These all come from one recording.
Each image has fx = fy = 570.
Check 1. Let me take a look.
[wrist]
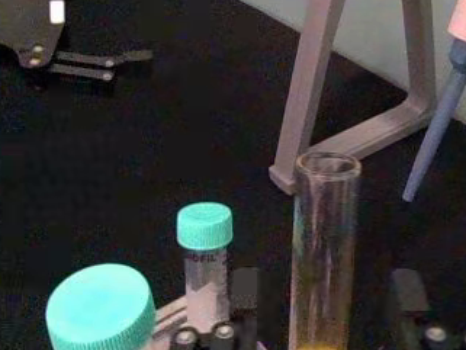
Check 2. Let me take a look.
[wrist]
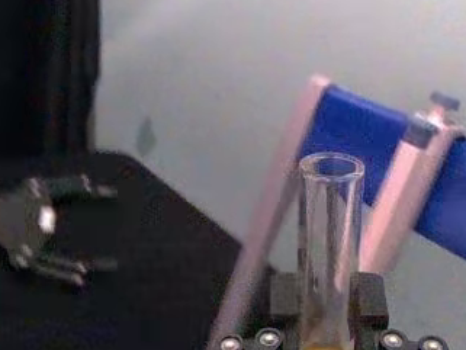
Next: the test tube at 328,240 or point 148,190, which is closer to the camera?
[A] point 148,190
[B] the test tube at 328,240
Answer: [B] the test tube at 328,240
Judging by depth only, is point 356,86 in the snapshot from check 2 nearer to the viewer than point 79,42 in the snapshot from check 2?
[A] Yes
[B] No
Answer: [A] Yes
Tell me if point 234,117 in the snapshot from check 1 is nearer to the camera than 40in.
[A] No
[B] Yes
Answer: [B] Yes
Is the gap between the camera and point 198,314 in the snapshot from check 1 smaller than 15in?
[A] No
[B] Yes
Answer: [B] Yes
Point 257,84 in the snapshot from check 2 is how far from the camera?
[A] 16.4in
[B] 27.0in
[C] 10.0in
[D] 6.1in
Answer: [B] 27.0in
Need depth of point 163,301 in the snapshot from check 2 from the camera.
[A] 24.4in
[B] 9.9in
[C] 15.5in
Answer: [A] 24.4in
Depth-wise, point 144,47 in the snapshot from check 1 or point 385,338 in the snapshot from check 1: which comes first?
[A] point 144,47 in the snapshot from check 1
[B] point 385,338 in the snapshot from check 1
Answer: [B] point 385,338 in the snapshot from check 1
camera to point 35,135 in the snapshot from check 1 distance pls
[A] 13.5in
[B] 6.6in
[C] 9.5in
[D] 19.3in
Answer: [D] 19.3in
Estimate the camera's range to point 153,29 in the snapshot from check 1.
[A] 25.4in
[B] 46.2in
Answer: [A] 25.4in
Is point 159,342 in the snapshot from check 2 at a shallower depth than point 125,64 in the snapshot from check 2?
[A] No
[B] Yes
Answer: [B] Yes
